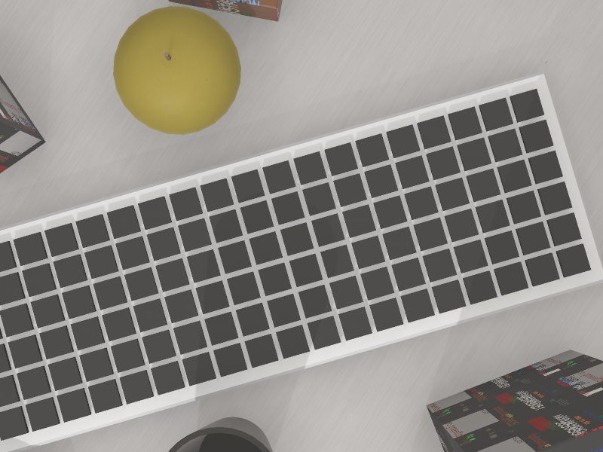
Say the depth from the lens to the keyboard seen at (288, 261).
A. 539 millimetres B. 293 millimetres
A. 539 millimetres
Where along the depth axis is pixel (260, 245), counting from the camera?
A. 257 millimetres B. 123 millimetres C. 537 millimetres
C. 537 millimetres
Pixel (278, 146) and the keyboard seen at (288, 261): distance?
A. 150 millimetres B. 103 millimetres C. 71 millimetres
C. 71 millimetres
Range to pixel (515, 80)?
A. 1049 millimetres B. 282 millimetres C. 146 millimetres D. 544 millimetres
D. 544 millimetres
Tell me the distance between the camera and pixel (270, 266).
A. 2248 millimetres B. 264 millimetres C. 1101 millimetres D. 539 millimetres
D. 539 millimetres
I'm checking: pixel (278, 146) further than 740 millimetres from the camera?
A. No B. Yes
A. No
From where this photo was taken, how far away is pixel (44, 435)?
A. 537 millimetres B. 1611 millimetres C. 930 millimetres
A. 537 millimetres
